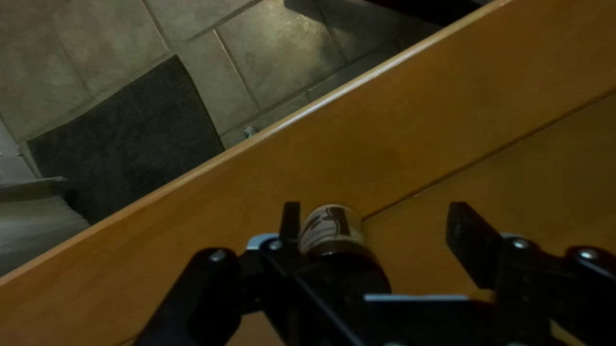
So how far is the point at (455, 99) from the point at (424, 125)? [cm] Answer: Approximately 2.6cm.
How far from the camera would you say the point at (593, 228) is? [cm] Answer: Approximately 23.4cm.
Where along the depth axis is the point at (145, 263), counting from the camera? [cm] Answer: Approximately 25.8cm.
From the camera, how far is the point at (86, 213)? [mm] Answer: Approximately 1181mm.
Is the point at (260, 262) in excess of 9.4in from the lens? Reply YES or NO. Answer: NO.
